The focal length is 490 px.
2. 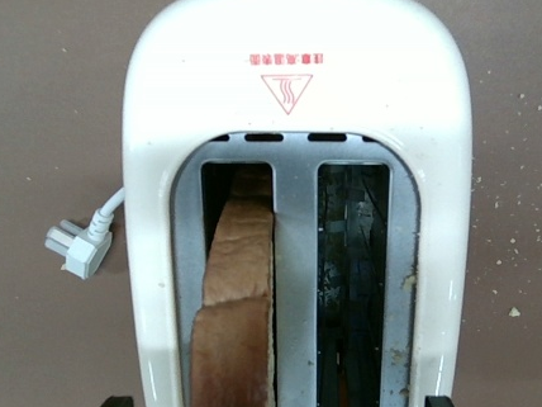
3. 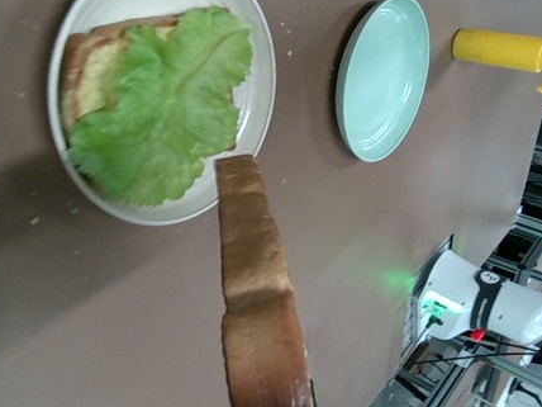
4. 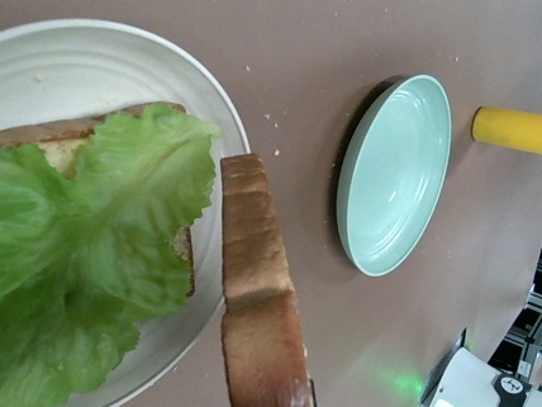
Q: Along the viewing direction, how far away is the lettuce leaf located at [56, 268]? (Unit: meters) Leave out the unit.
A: 0.215
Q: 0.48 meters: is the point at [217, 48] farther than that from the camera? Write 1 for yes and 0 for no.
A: 0
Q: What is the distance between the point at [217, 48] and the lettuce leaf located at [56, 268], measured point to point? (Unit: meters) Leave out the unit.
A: 0.159
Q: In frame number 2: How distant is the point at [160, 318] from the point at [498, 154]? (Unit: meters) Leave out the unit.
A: 0.246
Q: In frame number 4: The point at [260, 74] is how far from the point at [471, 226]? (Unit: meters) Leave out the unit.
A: 0.592
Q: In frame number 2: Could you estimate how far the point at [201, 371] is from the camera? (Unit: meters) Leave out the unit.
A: 0.119
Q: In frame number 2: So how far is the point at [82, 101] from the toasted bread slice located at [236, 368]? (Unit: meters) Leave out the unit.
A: 0.270
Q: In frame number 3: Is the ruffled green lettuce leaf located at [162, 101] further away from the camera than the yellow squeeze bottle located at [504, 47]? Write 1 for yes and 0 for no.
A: 0
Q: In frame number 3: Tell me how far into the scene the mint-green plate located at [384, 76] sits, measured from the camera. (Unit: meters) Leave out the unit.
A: 0.634
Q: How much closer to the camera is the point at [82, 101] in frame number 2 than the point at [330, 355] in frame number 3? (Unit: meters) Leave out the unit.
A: 0.460
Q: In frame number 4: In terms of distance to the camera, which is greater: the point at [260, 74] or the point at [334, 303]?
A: point at [334, 303]
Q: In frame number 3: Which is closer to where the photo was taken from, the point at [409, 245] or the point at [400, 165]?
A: point at [400, 165]
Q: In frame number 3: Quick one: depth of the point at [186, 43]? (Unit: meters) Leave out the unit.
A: 0.358
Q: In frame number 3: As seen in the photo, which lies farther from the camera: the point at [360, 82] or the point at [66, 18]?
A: point at [360, 82]
